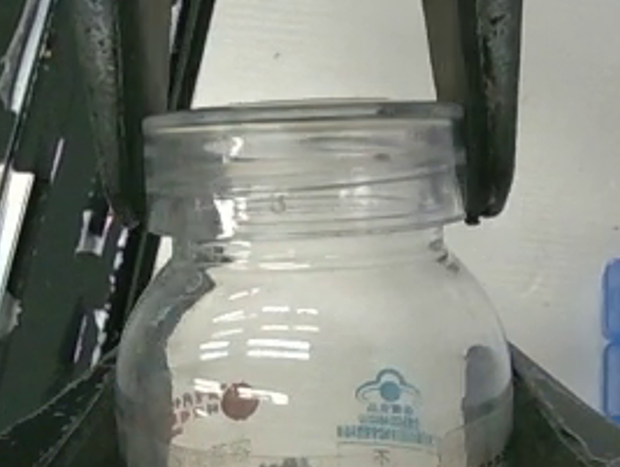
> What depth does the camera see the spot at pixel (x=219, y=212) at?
9.6cm
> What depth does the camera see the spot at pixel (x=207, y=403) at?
9.6cm
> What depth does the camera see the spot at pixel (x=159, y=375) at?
10.1cm
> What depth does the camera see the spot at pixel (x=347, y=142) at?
9.4cm
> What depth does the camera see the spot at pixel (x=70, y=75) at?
39.9cm
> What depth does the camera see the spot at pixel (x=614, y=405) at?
30.7cm
